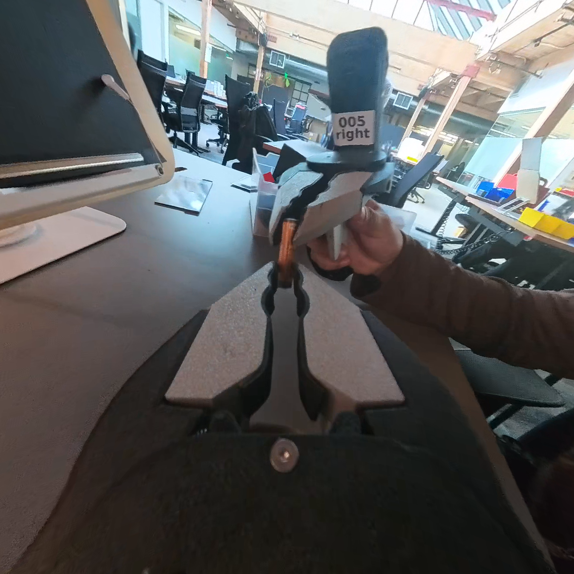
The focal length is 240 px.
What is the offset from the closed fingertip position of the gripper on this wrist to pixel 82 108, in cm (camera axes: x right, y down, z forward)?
(-18.3, -14.6, 6.3)

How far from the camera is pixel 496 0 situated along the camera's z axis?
4.363 meters

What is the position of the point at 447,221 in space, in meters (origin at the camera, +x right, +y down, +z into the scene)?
(2.883, -1.172, 4.321)

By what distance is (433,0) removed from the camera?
177.42 inches

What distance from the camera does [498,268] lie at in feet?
6.847

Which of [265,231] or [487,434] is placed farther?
[265,231]

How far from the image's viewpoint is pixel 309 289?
10.7 cm

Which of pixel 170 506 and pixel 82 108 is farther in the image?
pixel 82 108

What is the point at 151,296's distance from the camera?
9.54 inches

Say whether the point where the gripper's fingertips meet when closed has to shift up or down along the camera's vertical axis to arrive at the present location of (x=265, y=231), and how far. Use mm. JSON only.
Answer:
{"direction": "up", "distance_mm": 82}

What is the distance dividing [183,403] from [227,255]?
0.295 metres

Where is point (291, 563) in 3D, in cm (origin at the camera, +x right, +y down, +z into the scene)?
(0.1, 4.3, 3.8)

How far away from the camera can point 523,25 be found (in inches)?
160.74

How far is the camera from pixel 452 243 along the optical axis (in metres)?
3.237

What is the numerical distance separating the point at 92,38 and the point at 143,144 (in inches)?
3.66

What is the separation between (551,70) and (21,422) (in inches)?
303.44

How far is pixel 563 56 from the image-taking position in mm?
4231

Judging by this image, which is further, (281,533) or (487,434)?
(487,434)

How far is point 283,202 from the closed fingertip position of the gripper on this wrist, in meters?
0.044

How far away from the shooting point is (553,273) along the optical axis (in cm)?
167.3

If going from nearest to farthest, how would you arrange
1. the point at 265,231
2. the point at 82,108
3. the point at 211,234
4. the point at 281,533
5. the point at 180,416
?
the point at 281,533 < the point at 180,416 < the point at 82,108 < the point at 211,234 < the point at 265,231

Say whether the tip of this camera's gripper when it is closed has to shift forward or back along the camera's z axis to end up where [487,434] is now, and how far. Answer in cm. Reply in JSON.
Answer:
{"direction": "forward", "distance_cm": 6.6}

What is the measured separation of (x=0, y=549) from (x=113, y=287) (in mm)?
182

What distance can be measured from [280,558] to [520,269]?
8.587 feet

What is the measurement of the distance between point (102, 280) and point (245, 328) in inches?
9.13

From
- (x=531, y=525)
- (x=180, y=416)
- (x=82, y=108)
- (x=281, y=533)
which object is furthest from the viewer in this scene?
(x=82, y=108)

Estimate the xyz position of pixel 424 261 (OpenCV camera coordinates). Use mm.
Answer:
(174, -32, 305)
